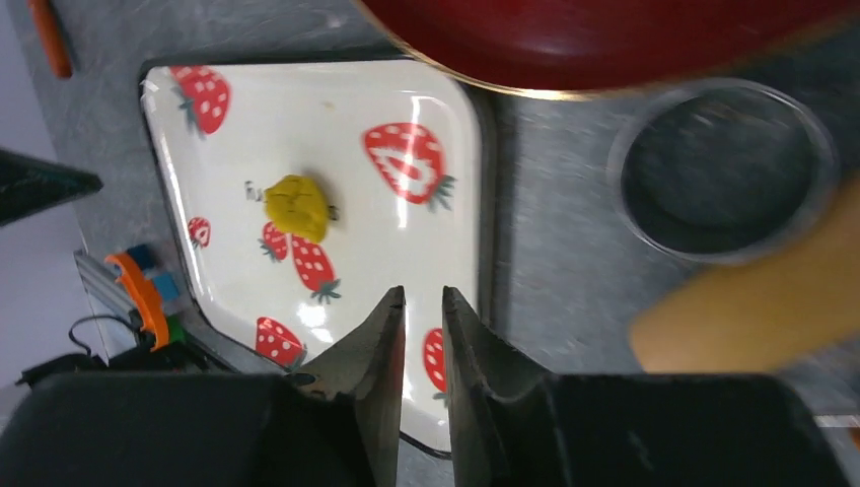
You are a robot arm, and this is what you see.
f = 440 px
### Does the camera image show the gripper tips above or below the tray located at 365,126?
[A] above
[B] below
[B] below

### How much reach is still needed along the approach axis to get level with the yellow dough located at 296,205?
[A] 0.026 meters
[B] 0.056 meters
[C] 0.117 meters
[C] 0.117 meters

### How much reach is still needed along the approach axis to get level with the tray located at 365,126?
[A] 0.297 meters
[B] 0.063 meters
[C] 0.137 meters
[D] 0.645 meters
[C] 0.137 meters

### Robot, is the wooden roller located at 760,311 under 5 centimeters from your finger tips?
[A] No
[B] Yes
[A] No

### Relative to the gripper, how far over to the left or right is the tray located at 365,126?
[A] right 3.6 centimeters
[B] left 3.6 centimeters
[B] left 3.6 centimeters

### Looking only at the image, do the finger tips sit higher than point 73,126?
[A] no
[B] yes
[A] no

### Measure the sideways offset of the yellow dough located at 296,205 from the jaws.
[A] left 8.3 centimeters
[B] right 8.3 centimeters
[A] left 8.3 centimeters

